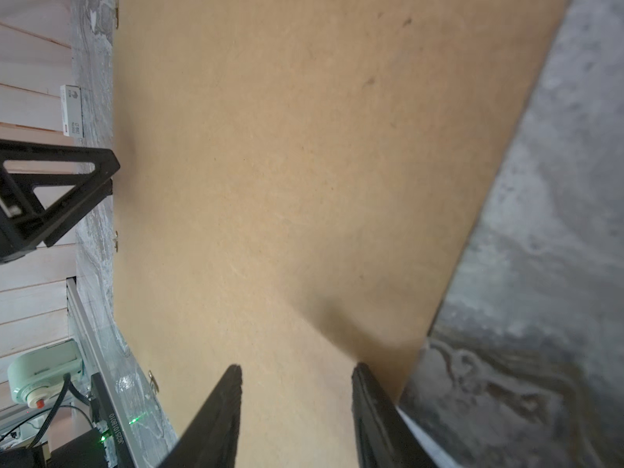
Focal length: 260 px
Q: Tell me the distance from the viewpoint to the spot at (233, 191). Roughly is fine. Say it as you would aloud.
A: Thirteen centimetres
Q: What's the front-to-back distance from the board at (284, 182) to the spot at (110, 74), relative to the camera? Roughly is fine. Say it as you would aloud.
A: Thirteen centimetres
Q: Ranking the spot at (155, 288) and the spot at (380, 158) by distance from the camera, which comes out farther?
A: The spot at (155, 288)
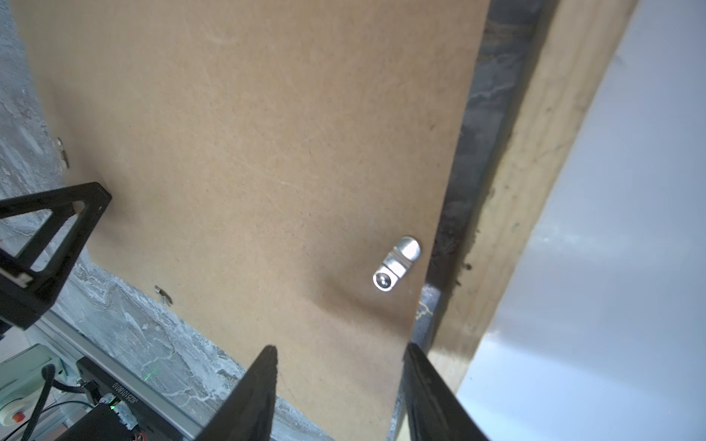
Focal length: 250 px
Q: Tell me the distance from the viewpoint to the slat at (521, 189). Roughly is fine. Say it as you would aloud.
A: Seven centimetres
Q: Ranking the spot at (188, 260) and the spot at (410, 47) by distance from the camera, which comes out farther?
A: The spot at (188, 260)
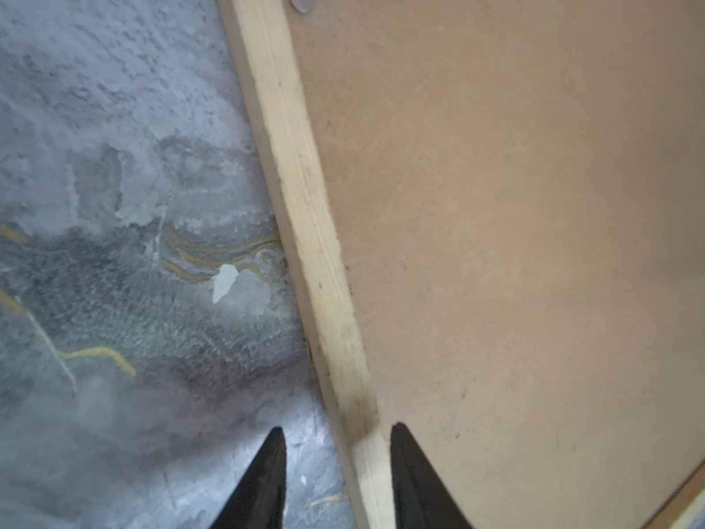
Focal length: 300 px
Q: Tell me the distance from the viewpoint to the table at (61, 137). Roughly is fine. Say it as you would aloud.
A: Eight centimetres
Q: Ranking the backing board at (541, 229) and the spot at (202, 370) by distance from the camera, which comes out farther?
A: The backing board at (541, 229)
